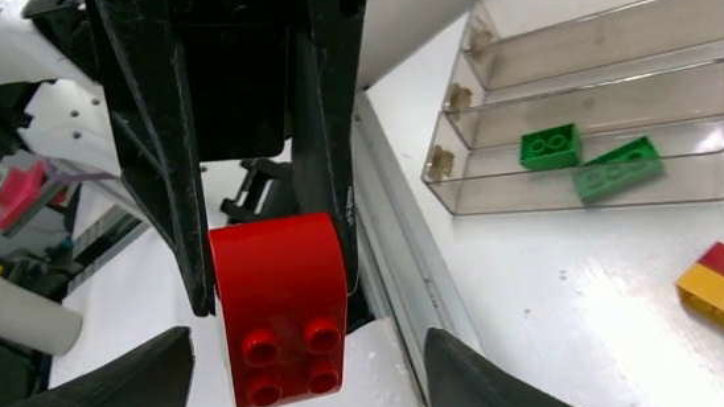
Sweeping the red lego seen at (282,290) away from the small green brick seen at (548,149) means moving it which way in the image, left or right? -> left
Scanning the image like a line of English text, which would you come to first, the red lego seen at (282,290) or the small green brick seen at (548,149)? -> the red lego
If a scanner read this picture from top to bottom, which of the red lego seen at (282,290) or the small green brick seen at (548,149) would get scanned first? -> the small green brick
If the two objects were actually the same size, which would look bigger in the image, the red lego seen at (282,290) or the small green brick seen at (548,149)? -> the red lego
